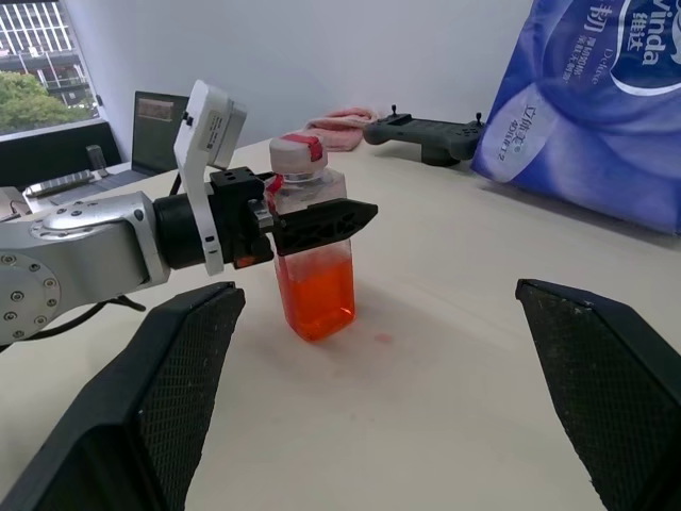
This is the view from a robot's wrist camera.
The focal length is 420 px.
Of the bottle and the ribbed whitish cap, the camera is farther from the bottle.
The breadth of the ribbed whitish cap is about 4 centimeters.
